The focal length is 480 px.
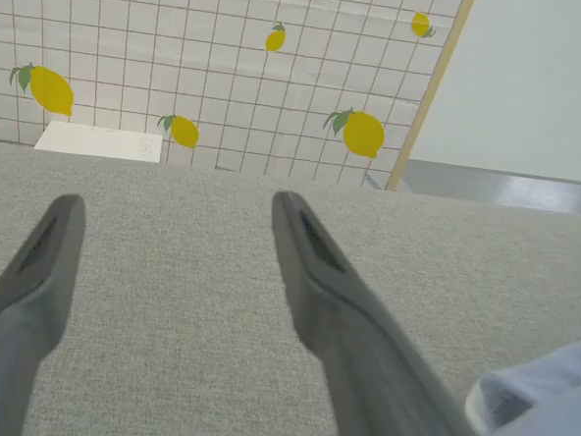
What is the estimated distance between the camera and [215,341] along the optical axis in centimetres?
24.7

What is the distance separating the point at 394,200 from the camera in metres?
0.442

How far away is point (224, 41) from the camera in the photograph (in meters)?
0.810

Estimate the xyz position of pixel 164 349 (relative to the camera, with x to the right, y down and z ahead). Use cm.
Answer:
(-6.1, 6.5, 23.4)

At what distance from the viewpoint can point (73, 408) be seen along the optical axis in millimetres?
195

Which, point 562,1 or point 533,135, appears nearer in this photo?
point 562,1

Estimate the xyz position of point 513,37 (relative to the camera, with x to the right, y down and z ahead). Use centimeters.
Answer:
(45.1, -37.7, 110.2)

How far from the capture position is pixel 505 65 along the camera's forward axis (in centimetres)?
113.7

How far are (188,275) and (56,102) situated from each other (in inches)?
27.49

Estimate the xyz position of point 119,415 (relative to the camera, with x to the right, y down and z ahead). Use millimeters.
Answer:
(-72, 85, 200)

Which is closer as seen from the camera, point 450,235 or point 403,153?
point 450,235

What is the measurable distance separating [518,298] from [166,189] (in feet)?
0.801

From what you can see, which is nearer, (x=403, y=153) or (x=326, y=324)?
(x=326, y=324)

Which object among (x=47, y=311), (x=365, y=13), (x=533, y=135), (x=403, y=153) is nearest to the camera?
(x=47, y=311)

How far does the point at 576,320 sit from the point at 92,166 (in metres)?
0.344

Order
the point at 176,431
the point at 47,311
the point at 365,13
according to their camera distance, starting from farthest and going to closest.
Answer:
the point at 365,13, the point at 176,431, the point at 47,311

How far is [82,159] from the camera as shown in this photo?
1.208 ft

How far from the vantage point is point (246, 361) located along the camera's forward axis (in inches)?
9.59

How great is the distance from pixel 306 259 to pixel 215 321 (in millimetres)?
177

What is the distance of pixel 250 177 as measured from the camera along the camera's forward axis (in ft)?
1.397

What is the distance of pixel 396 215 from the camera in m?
0.414

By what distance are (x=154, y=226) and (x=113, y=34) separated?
1.950 ft

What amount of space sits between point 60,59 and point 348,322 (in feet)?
2.805
